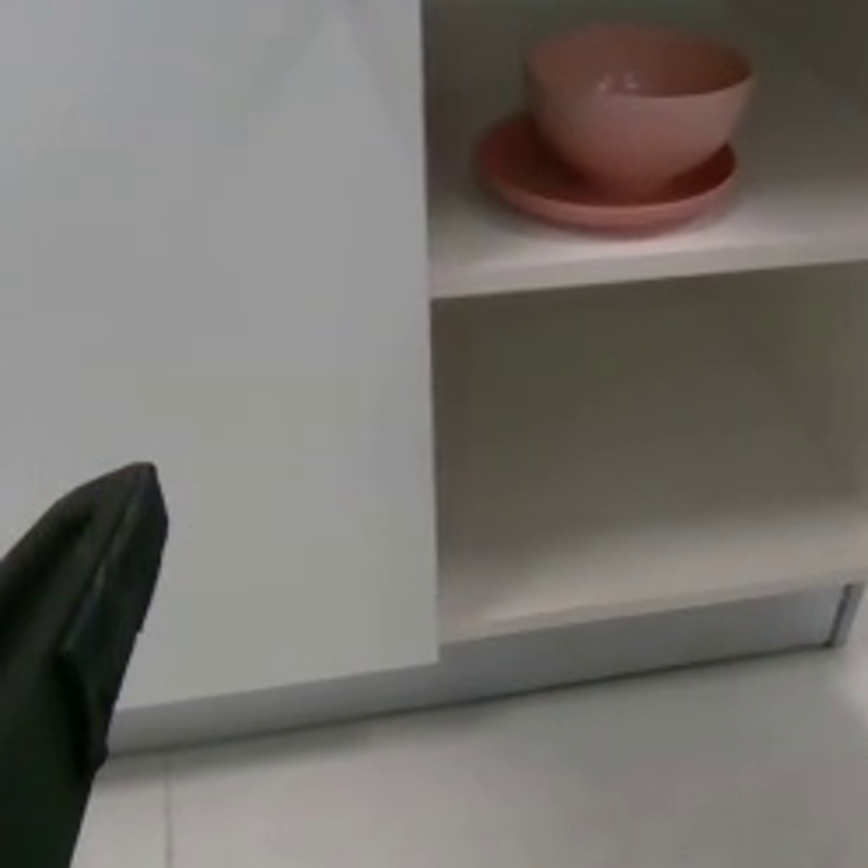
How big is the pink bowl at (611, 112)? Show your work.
Physical size ~ 12.3 cm
Opposite edges: (533, 112), (740, 112)
Size in the image = 740 - 533 = 207 px
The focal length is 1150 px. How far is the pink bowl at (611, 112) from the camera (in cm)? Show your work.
Distance from the camera = focal length * physical size / size in the image = 1150 * 12.3 / 207 = 68.3 cm
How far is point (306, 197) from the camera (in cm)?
57.0
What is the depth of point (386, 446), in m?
0.676
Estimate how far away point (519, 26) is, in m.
0.915
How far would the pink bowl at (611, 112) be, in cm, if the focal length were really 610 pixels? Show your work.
Distance from the camera = focal length * physical size / size in the image = 610 * 12.3 / 207 = 36.2 cm
